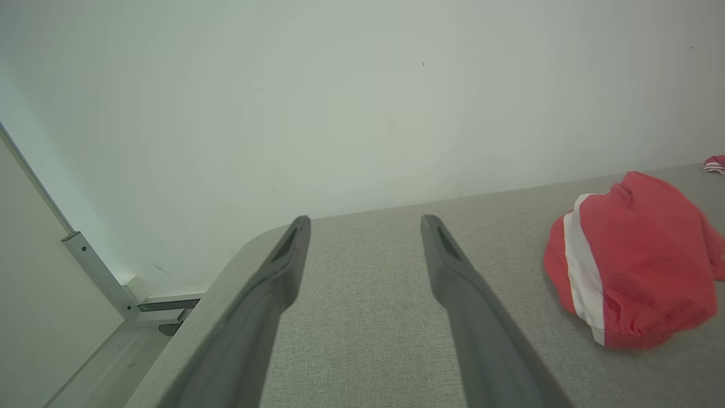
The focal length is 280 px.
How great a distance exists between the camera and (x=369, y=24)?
0.540 metres

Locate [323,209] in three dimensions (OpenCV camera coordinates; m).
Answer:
(-0.097, 0.031, 0.714)

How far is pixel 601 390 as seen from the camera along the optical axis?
197 millimetres

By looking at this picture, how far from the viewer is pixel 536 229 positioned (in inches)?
14.49

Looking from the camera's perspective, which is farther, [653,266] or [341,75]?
[341,75]

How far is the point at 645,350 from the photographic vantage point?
212 millimetres

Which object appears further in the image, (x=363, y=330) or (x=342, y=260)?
(x=342, y=260)

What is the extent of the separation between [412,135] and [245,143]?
1.294 feet

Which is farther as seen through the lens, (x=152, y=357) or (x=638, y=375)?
(x=152, y=357)

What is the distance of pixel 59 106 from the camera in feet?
2.157

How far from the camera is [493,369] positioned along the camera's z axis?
0.188 feet

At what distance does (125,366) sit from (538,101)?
1.284m

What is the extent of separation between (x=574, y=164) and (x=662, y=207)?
1.543 feet

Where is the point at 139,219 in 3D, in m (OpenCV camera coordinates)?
(-0.643, 0.063, 0.784)

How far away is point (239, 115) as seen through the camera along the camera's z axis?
0.633 m

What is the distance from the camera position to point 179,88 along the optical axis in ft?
2.030

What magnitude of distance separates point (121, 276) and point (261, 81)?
803 mm

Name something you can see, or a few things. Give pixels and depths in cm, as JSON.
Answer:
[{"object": "red garment", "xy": [634, 261], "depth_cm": 21.4}, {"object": "floor strip", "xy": [107, 362], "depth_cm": 74.9}]
